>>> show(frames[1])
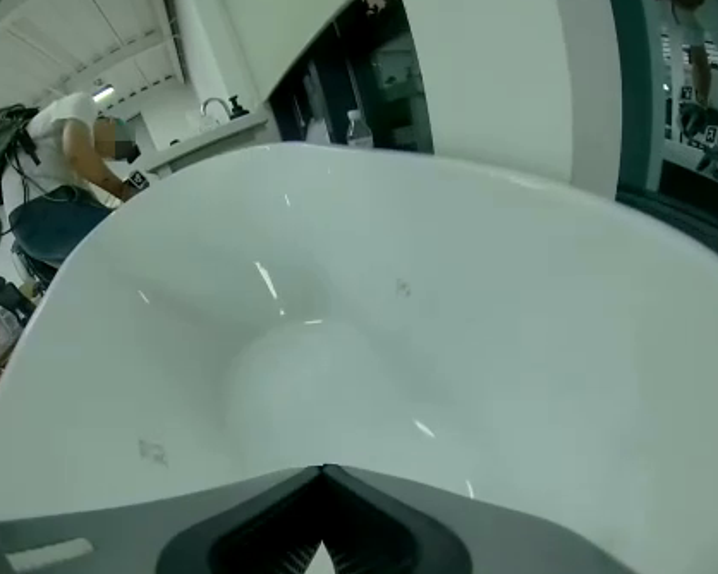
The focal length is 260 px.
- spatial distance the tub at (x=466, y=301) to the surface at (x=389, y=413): 30cm.
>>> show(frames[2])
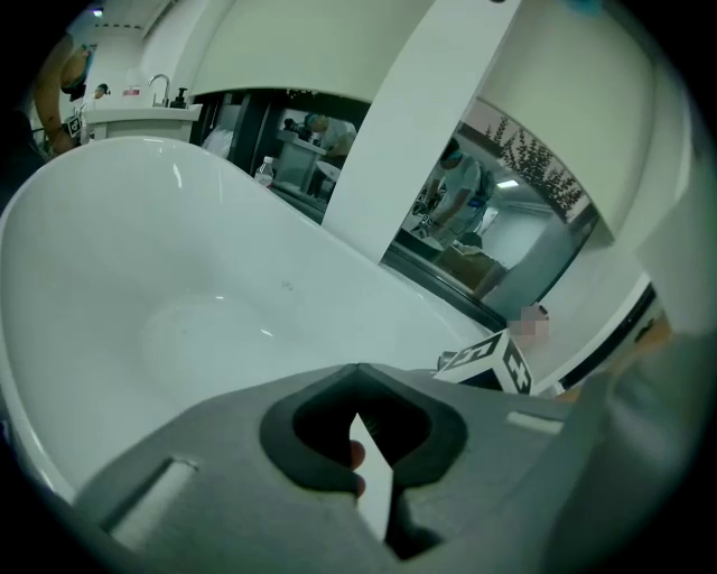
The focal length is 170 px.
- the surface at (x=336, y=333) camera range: 54cm.
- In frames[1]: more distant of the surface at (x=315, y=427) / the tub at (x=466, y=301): The surface at (x=315, y=427).
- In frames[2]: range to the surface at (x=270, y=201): 44cm.
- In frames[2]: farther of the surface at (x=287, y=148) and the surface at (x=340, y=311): The surface at (x=287, y=148).
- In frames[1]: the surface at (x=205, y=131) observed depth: 86cm.
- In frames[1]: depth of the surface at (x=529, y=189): 23cm.
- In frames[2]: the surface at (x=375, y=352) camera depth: 52cm.
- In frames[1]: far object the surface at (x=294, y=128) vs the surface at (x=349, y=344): The surface at (x=294, y=128).
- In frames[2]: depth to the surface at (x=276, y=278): 52cm.
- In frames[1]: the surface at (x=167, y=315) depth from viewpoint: 66cm.
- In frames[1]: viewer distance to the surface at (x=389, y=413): 50cm.
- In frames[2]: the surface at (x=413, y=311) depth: 44cm.
